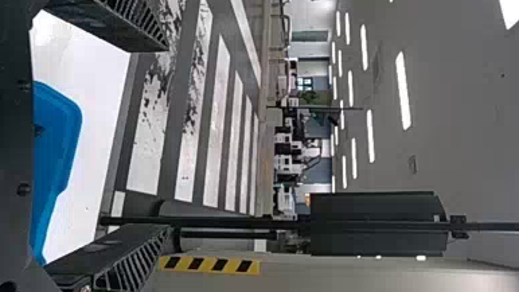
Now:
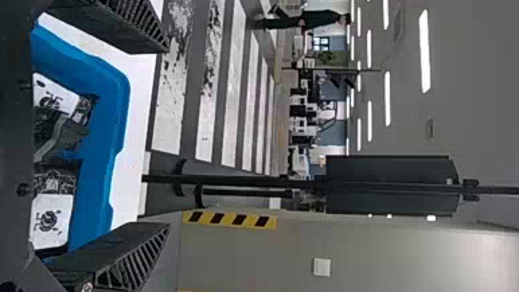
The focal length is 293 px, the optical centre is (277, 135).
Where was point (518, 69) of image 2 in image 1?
[491, 106]
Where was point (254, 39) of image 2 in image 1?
[238, 78]
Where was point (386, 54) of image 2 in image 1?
[367, 93]
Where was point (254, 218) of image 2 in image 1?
[236, 263]
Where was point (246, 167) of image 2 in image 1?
[229, 207]
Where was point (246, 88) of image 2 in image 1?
[230, 126]
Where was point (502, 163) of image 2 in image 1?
[486, 198]
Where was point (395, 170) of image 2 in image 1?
[381, 207]
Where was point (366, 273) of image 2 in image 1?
out of view
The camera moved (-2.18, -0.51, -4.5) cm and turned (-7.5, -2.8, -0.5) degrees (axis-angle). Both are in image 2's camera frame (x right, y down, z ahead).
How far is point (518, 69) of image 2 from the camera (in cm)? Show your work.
Match in image 1: (491, 106)
Lens distortion: small
Without the rotation = (491, 106) rotated by (7.5, 2.8, 0.5) degrees = (519, 67)
Parallax in y = 67 - 69 = -2 px, too small to triangulate
Estimated depth ≈ 234.0 cm
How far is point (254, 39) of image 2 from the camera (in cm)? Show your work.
Match in image 1: (238, 78)
Lens distortion: small
Without the rotation = (238, 78) rotated by (7.5, 2.8, 0.5) degrees = (252, 37)
Parallax in x = 252 - 254 = -2 px, too small to triangulate
Estimated depth ≈ 492.2 cm
